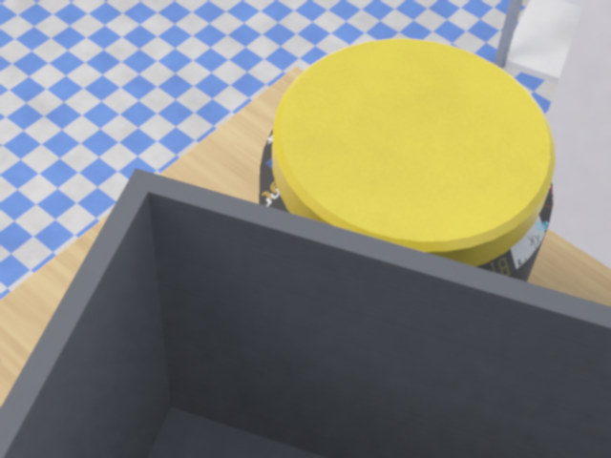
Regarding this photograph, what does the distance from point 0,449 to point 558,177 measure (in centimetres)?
77.5

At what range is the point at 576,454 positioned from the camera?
307 mm

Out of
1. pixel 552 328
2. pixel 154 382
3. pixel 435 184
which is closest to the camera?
pixel 552 328

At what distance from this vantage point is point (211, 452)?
359 millimetres

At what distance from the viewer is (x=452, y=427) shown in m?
0.318

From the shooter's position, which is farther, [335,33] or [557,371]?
[335,33]

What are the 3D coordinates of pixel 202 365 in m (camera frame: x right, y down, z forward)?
(-0.032, 0.043, 0.338)

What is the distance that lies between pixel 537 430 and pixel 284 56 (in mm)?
1492

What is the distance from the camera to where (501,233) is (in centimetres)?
29.3

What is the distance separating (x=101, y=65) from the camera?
172.1cm

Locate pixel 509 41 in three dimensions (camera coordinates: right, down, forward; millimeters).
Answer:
(324, -298, 1716)

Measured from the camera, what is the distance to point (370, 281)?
274mm

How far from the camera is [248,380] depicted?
33.5 cm

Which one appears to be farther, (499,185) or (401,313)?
(499,185)

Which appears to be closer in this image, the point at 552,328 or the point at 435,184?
the point at 552,328

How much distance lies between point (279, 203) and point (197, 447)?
9.6 centimetres

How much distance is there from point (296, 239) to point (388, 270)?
0.079ft

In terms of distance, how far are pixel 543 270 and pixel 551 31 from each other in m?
1.464

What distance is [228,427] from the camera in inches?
14.35

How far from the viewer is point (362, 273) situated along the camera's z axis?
0.272 m

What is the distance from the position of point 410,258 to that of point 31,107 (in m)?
1.476

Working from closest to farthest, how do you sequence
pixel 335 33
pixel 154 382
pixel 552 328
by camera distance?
pixel 552 328, pixel 154 382, pixel 335 33

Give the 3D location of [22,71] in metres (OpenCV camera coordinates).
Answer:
(-0.447, -0.249, 1.705)
